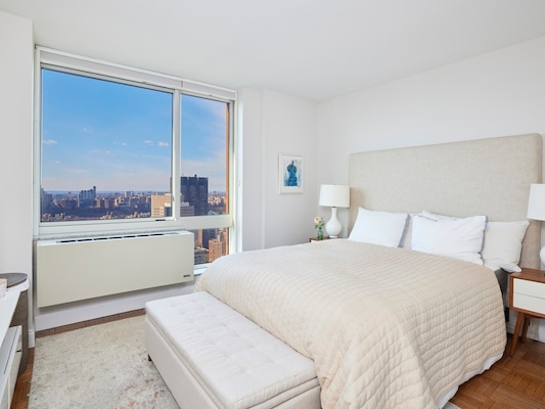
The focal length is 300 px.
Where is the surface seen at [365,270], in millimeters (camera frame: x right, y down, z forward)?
(650, 462, 2121)

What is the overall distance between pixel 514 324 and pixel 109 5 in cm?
414

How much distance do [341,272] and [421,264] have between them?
70 cm

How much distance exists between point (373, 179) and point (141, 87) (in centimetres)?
296

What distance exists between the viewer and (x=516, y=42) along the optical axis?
2652 mm

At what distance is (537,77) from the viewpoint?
2575 mm

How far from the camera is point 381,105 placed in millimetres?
3716

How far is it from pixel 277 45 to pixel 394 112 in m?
1.66

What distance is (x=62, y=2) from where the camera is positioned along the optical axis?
2.13 metres

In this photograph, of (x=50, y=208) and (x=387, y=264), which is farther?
(x=50, y=208)

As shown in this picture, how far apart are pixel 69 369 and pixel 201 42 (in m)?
2.78

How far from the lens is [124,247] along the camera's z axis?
121 inches

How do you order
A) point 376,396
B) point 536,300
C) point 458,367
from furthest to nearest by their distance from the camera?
point 536,300
point 458,367
point 376,396

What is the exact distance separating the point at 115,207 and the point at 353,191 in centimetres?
289

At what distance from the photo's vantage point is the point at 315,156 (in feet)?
15.0

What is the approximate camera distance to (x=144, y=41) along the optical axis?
8.82 feet

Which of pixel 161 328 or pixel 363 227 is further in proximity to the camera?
pixel 363 227

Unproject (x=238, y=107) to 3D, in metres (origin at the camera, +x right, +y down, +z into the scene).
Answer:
(-0.45, -1.28, 4.00)

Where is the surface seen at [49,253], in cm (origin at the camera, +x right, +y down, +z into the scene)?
(-198, 43, 268)

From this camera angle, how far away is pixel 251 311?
1910mm

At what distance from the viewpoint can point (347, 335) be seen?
137 centimetres

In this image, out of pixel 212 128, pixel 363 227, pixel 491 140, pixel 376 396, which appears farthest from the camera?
pixel 212 128

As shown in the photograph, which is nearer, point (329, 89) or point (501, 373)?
point (501, 373)
